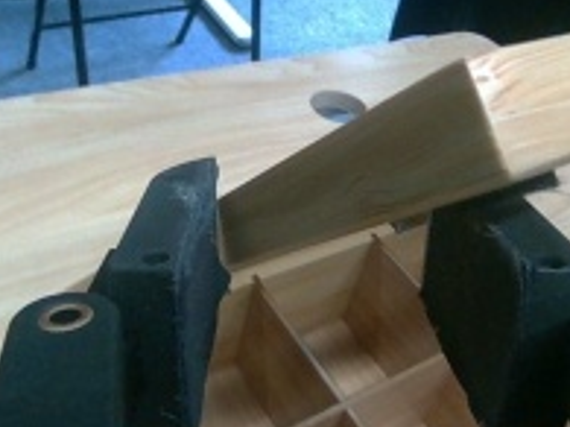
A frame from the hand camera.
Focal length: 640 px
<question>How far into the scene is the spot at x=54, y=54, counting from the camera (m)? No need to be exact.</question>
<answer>about 1.55 meters</answer>
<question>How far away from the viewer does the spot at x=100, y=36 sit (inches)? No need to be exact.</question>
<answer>about 65 inches</answer>
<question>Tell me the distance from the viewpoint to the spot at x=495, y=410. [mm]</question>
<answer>about 80 millimeters</answer>
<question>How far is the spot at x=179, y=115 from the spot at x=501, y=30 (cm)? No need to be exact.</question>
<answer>about 119 centimeters</answer>
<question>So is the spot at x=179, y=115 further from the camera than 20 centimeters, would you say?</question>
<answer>yes</answer>
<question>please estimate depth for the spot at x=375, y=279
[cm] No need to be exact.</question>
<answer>about 32 centimeters</answer>
